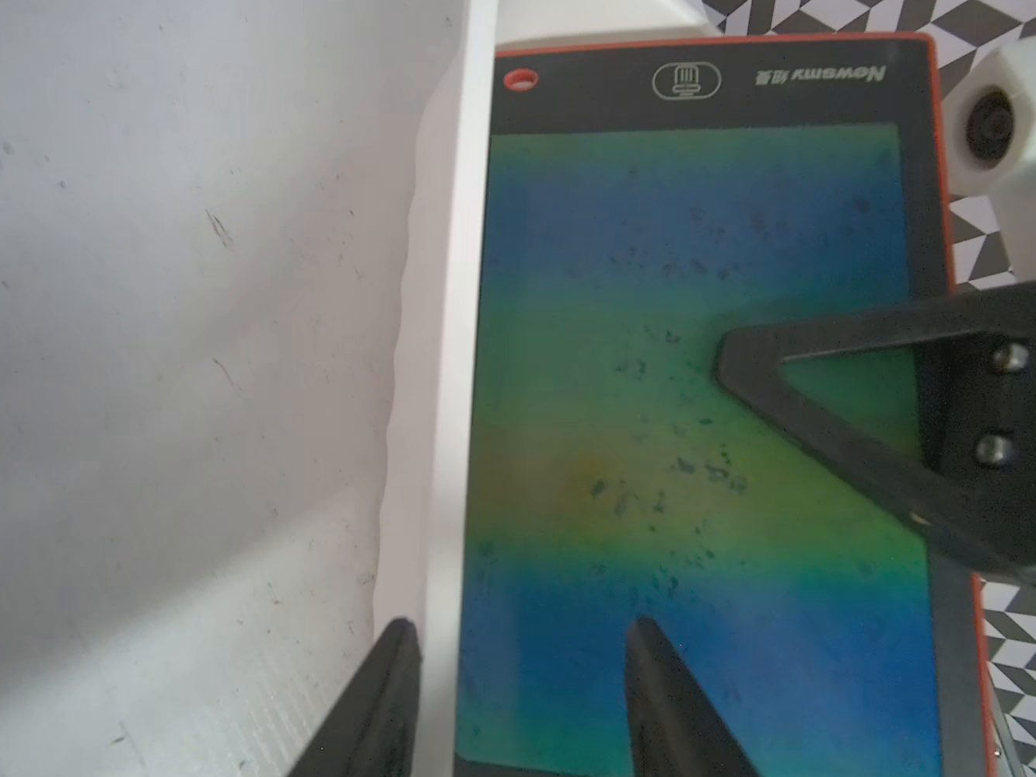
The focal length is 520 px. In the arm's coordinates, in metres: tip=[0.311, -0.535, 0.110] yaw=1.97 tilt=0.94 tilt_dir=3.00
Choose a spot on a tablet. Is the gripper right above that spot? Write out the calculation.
Tablet: pixel (715, 186)
Going straight down, the gripper lands at: (346, 607)
Gap right in the picture ≈ 0.068 m
Gap up in the picture ≈ 0.107 m
Picture right, in the arm's axes = (cos(yaw), sin(yaw)) = (cos(1.97), sin(1.97)) = (-0.389, 0.921)
Picture up, in the arm's axes = (-sin(yaw), cos(yaw)) = (-0.921, -0.389)
Move = gap right × picture right + gap up × picture up = 0.068 × (-0.389, 0.921) + 0.107 × (-0.921, -0.389) = (-0.125, 0.021) m
Goal = tip + move = (0.311, -0.535) + (-0.125, 0.021) = (0.186, -0.514) m
Length of the move = √((-0.125)² + 0.021²) = 0.127 m
Lined up (within 0.02 m)? 0.127 ≥ 0.02, so no
